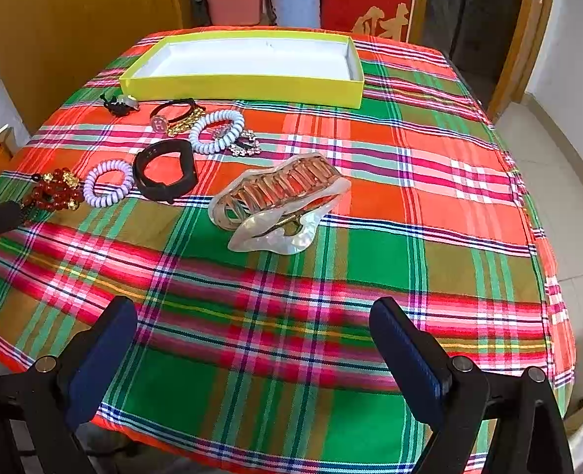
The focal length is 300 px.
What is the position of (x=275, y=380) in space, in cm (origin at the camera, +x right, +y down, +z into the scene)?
(-0.7, 7.8, 15.2)

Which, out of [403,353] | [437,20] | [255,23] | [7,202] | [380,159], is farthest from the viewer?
[437,20]

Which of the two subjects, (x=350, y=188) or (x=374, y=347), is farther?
(x=350, y=188)

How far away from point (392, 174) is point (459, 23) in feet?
6.040

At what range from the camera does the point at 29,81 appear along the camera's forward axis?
0.683 m

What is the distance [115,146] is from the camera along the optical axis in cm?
25.8

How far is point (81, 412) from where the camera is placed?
5.8cm

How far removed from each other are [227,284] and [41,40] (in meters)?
1.085

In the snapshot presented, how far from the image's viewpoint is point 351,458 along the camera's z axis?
0.127m

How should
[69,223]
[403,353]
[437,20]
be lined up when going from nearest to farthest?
[403,353] < [69,223] < [437,20]

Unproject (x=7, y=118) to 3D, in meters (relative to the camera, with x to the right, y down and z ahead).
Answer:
(-1.129, -0.468, 0.737)

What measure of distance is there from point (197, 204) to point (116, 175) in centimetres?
9.3

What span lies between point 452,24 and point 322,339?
1971 mm

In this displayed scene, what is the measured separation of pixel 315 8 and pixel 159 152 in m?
1.042

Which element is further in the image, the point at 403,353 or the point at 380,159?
the point at 380,159

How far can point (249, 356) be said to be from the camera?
159 mm

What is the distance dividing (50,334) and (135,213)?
11.4cm

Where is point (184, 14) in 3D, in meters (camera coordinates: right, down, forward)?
(-0.295, -0.660, 0.677)

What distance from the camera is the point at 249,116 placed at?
284 millimetres

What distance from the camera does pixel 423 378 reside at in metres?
0.075

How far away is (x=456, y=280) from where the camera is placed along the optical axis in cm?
19.1

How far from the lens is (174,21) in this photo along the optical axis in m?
0.659

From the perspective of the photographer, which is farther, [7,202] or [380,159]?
[380,159]
